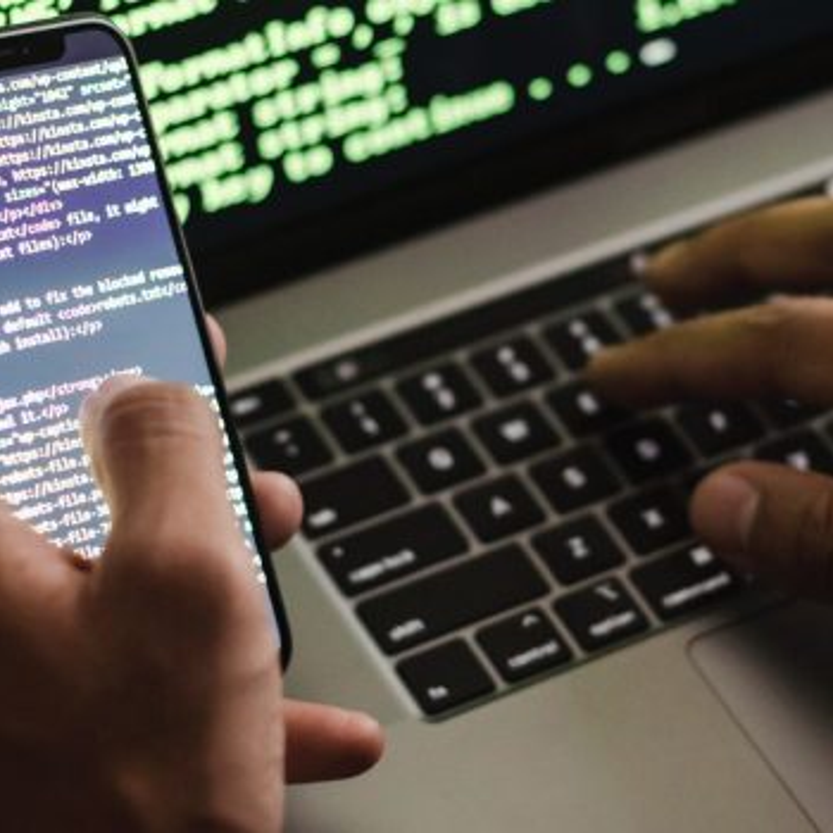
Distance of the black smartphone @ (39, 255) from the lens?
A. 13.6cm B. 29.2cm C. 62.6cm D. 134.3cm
C
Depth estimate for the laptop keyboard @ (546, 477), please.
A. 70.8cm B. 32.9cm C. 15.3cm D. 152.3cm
A
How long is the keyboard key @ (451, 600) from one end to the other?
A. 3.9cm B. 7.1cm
A
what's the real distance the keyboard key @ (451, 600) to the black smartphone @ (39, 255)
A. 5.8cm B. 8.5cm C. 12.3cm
C
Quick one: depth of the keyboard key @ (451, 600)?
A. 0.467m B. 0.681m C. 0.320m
B
